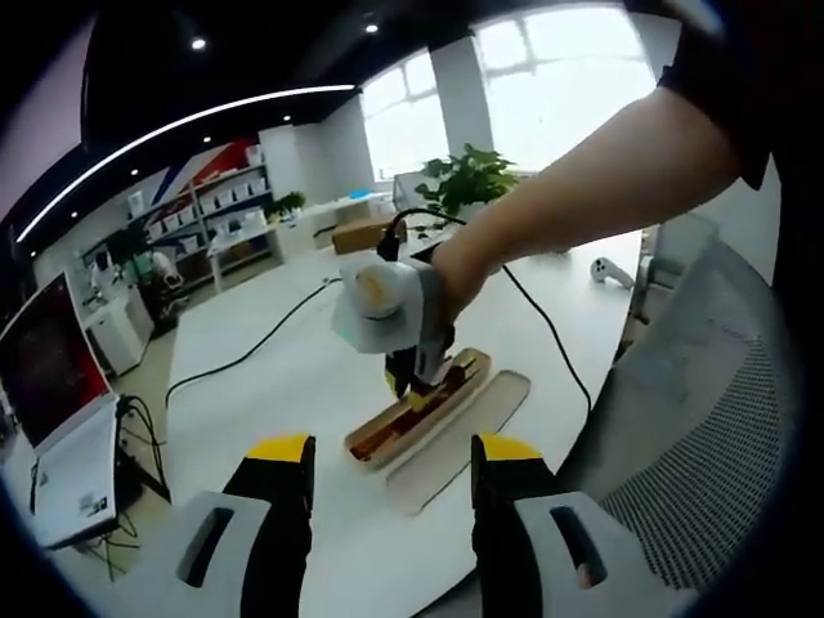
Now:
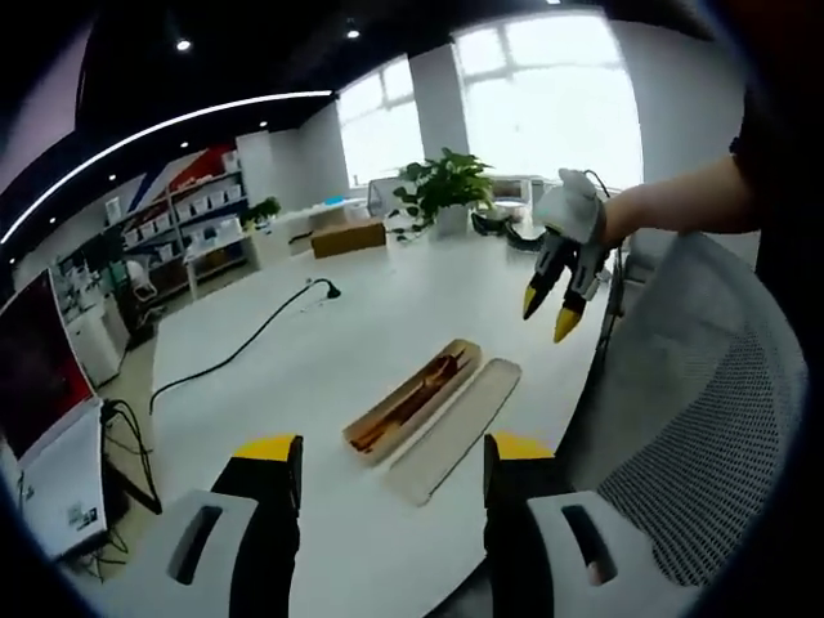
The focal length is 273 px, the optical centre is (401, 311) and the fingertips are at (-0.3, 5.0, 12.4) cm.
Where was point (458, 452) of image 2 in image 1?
[459, 464]
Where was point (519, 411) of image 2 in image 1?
[527, 424]
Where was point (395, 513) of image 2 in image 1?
[393, 520]
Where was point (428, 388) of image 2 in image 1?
[433, 398]
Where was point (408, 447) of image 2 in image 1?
[409, 457]
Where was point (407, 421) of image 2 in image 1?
[409, 431]
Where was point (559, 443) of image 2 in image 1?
[567, 454]
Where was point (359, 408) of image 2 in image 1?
[363, 417]
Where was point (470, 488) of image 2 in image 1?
[465, 501]
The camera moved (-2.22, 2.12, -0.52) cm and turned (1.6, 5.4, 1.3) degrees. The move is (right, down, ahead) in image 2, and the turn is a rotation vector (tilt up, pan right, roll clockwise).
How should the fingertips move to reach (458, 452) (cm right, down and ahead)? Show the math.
Match in image 1: (459, 464)
Lens distortion: large, but it has little effect on this depth
Without the rotation = (459, 464) rotated by (-1.6, -5.4, -1.3) degrees = (437, 471)
Parallax in x = 437 - 458 = -21 px
Pixels from centre = 437 - 401 = 36 px
Depth = (focal length * move right - pixels from centre * move ahead) / parallax = (273 * (-2.22) - 36 * (-0.52)) / (-21) = (-606.06 - (-18.72)) / (-21) = -587.34 / (-21) = 28.0 cm
Right of the camera ≈ 6.7 cm
Down from the camera ≈ 16.2 cm
Offset = (right, down, depth) - fingertips = (6.7, 16.2, 28.0) - (-0.3, 5.0, 12.4) = (7.0, 11.2, 15.6) cm
Is that point where the fingertips would close? no
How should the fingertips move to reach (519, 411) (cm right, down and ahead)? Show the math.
Match in image 1: (527, 424)
Lens distortion: too large to triangulate
Depth ≈ 31.2 cm
Right of the camera ≈ 15.3 cm
Down from the camera ≈ 12.9 cm
Offset = (right, down, depth) - fingertips = (15.3, 12.9, 31.2) - (-0.3, 5.0, 12.4) = (15.6, 7.9, 18.8) cm
Is that point where the fingertips would close? no
